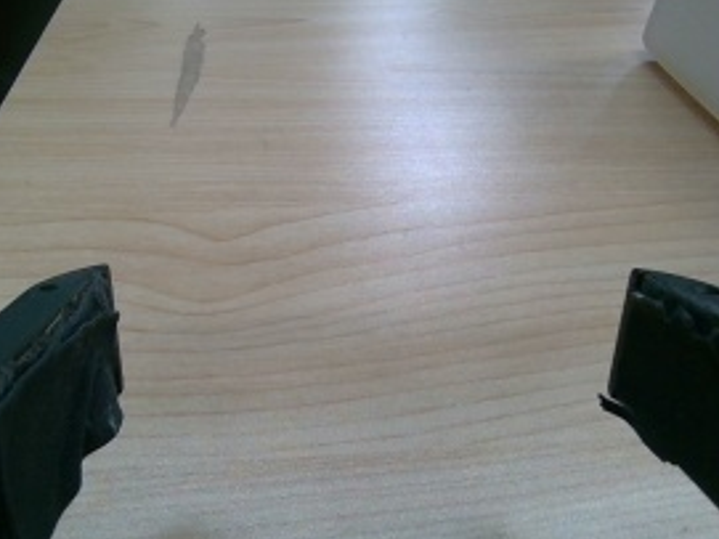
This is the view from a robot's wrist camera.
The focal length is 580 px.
Give me the difference in range between the surface at <423, 22> and the surface at <510, 203>, the first being farther.
1. 17.6 centimetres
2. 10.0 centimetres
3. 30.9 centimetres
4. 5.7 centimetres
2. 10.0 centimetres

Let me know the depth of the surface at <285, 436>.
1. 22.2 centimetres
2. 12.8 centimetres
3. 7.4 centimetres
4. 38.4 centimetres
2. 12.8 centimetres

Roughly how far is the surface at <128, 458> from the surface at <285, 436> in the actual scene?
1. 2.0 centimetres
2. 6.0 centimetres
3. 3.5 centimetres
4. 10.4 centimetres
3. 3.5 centimetres

From the camera, how far is the surface at <306, 17>?
1. 6.6 centimetres
2. 29.3 centimetres
3. 3.1 centimetres
4. 13.9 centimetres
2. 29.3 centimetres

